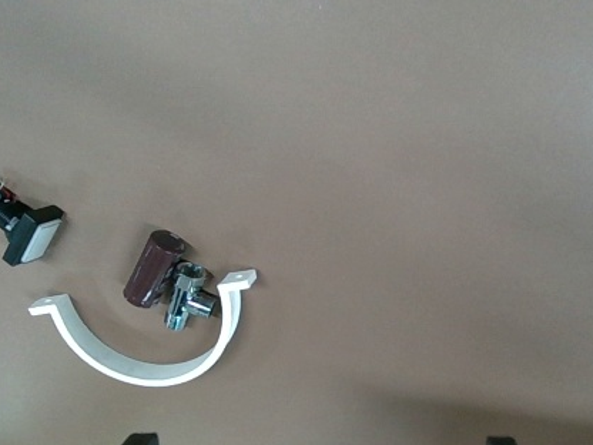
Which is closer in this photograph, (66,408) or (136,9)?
(136,9)

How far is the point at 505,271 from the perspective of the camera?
42.6cm

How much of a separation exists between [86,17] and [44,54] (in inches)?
1.75

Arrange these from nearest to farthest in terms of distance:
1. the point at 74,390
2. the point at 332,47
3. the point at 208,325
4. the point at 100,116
1. the point at 332,47
2. the point at 100,116
3. the point at 208,325
4. the point at 74,390

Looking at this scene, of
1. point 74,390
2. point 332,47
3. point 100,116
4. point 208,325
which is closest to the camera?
point 332,47

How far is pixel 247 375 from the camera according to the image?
500 mm

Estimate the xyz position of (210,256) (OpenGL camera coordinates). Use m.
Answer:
(-0.070, -0.028, -0.467)

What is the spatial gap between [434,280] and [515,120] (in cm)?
13.9

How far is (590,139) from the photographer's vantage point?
0.383 m

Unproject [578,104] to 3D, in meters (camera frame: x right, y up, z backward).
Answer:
(0.200, 0.084, -0.377)

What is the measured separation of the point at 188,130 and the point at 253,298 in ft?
0.480

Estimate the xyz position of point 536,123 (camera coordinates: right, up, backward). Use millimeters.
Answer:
(173, 72, -387)

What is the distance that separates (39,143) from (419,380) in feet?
1.210

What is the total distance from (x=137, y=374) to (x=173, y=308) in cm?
8.1

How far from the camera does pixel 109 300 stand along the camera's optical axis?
49.9 centimetres

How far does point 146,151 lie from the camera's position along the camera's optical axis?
1.470 feet

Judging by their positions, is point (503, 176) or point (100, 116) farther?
point (100, 116)

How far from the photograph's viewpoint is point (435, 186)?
41.5cm

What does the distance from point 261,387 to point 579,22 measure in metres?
0.388

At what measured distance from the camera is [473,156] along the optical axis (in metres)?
0.403

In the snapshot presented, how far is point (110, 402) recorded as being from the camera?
0.537 metres

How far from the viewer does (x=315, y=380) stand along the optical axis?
0.490 metres

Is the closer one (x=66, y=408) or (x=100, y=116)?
(x=100, y=116)
